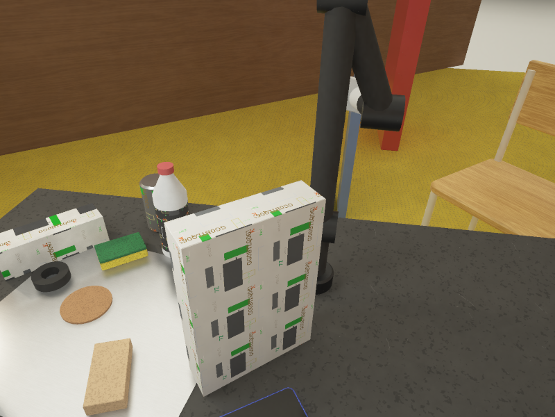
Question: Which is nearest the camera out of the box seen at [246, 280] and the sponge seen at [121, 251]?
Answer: box

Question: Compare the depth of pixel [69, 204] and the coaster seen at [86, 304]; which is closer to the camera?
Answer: coaster seen at [86, 304]

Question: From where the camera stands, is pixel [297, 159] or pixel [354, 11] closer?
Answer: pixel [354, 11]

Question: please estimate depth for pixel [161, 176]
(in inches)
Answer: 28.7

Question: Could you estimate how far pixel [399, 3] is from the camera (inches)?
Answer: 97.8

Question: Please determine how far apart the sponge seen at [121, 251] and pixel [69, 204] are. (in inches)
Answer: 11.2

